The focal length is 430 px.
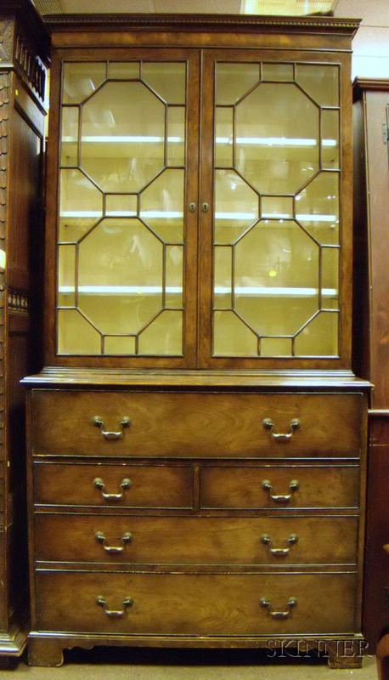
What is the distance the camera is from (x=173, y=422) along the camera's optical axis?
1557 mm

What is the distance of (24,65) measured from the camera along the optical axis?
1.63 meters

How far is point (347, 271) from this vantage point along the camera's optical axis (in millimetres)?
1643

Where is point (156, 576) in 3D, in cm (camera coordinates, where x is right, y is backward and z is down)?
(-14, -157, 86)

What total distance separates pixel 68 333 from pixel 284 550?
115 cm

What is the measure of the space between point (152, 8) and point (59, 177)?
124cm

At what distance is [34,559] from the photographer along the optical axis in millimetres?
1572

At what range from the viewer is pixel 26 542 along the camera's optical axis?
68.7 inches

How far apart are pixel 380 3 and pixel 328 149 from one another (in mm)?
1134

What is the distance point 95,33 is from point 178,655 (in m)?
2.38

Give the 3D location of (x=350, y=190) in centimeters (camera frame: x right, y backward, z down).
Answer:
(59, -164, -57)

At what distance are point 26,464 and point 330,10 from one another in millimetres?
2590

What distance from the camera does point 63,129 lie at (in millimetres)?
1656

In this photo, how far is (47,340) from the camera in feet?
5.37

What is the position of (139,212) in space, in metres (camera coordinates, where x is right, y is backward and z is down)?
(-0.21, -1.69, -0.50)

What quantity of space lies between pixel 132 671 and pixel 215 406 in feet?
3.33

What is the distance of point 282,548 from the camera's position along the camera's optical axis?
5.17 feet

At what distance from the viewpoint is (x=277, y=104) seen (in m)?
1.72
